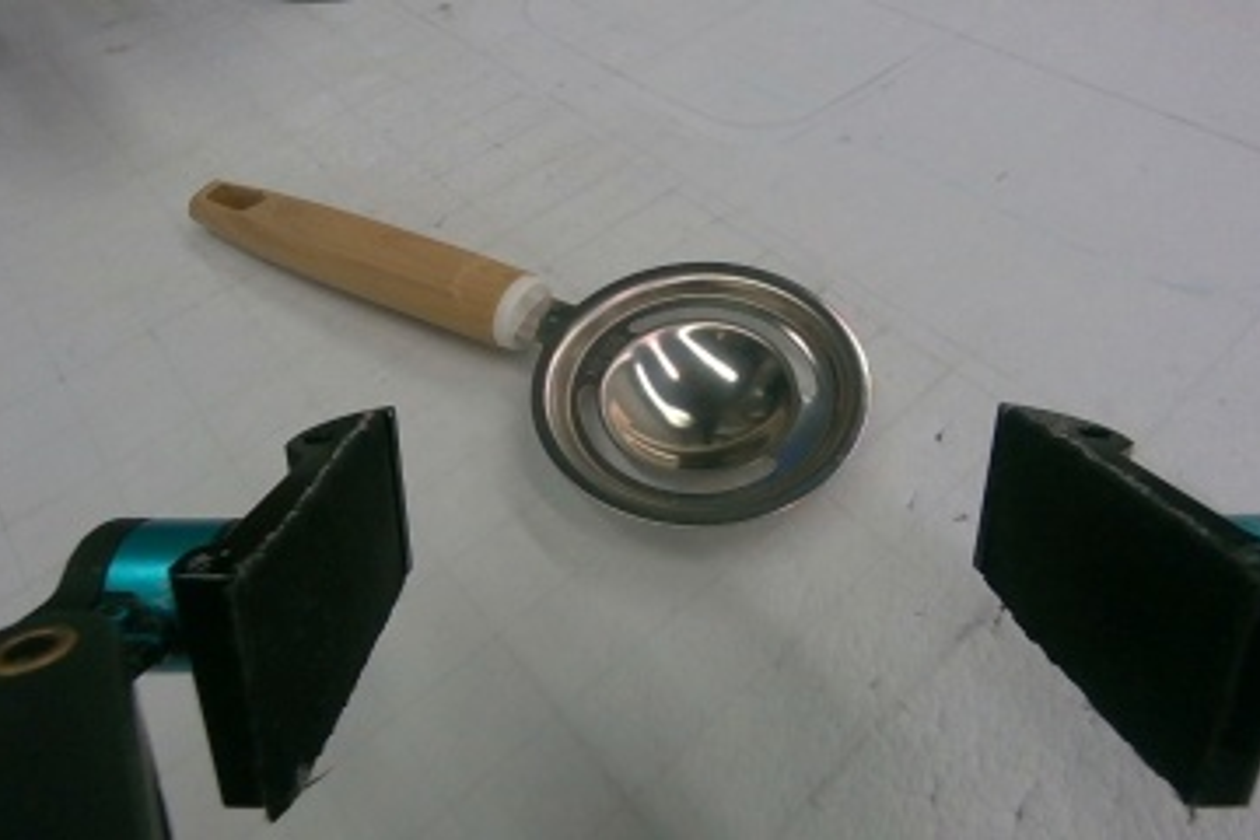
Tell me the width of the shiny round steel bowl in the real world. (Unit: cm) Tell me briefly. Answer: About 7.3 centimetres.
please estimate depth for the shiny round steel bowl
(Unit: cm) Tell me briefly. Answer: Around 17.5 centimetres.
